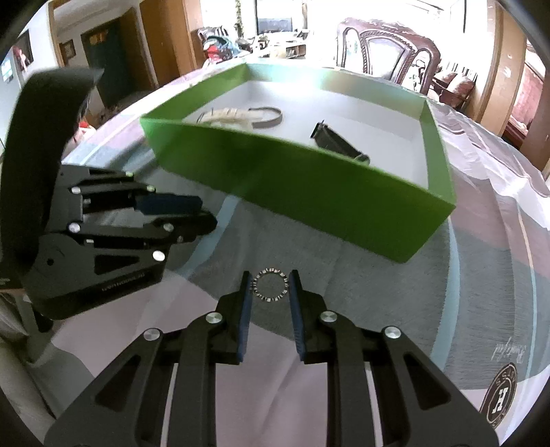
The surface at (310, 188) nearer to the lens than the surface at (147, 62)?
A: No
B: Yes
B
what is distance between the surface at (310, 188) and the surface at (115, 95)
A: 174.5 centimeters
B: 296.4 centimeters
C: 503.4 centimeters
C
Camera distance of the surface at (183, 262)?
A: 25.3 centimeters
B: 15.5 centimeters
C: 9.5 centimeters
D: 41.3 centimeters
B
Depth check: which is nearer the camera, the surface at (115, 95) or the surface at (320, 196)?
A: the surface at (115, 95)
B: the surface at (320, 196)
B
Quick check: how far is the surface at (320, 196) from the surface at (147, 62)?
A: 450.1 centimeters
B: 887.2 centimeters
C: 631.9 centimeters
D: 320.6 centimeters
A
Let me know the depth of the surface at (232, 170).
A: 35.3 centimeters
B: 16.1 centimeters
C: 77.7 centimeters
B
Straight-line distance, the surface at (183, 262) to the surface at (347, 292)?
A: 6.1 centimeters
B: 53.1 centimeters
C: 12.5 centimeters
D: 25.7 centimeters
C
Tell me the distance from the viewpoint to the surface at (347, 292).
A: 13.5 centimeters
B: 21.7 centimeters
A
